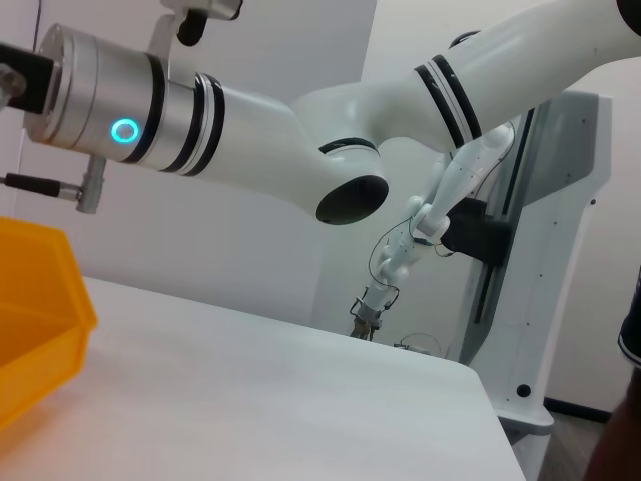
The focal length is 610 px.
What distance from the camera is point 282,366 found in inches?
23.64

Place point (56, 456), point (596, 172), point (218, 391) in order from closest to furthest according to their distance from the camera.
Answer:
point (56, 456) < point (218, 391) < point (596, 172)

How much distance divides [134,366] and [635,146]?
282.4 cm

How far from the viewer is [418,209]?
6.383 feet

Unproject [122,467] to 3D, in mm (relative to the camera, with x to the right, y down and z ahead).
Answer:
(-119, 139, 382)

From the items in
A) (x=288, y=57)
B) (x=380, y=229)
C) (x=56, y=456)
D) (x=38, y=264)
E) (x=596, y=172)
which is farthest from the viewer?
(x=380, y=229)

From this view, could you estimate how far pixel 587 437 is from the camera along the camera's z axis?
2.787 m

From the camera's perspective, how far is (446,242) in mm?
2011

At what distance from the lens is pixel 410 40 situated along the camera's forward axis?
260.5cm

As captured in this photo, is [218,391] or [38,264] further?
[218,391]

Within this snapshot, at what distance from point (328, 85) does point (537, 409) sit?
1.613m

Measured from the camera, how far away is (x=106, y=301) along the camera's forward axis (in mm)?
682

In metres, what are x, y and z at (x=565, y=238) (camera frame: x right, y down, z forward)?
(0.776, -0.012, 1.900)

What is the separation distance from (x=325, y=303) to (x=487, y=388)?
980 mm

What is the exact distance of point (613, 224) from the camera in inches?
112.29

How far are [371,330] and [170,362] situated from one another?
61.77 inches

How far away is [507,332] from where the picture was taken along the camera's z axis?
6.434 ft

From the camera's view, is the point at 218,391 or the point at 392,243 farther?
the point at 392,243

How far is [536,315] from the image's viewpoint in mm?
1943

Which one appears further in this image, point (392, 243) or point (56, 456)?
point (392, 243)

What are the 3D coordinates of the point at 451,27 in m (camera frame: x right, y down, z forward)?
(0.577, -0.907, 2.587)

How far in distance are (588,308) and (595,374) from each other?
0.336 meters

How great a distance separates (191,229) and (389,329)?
1.992 m
